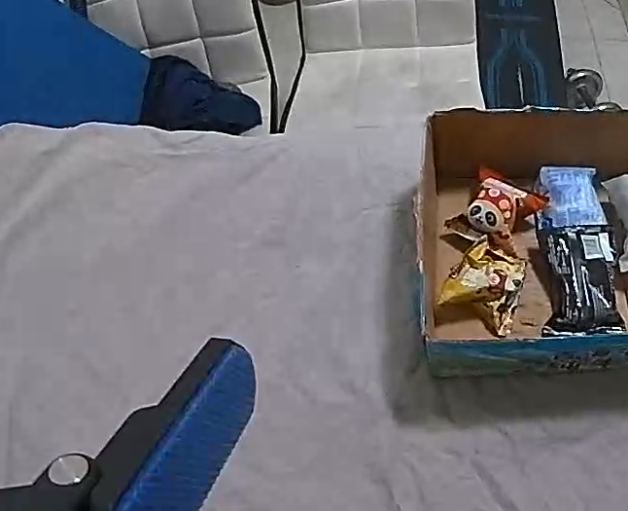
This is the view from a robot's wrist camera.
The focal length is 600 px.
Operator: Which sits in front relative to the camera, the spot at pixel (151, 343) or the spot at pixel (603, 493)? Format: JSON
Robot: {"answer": "spot at pixel (603, 493)"}
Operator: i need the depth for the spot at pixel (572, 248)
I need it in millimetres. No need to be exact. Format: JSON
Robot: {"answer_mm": 573}
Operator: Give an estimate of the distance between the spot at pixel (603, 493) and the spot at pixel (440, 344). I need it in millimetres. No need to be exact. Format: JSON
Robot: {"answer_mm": 212}
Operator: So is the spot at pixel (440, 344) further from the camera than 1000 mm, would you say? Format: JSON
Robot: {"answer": false}
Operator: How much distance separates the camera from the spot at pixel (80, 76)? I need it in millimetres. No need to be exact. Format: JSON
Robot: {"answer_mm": 1074}
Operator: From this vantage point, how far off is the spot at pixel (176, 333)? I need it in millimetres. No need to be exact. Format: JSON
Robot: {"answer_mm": 655}
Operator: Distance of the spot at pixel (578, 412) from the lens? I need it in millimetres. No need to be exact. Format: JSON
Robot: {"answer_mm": 519}
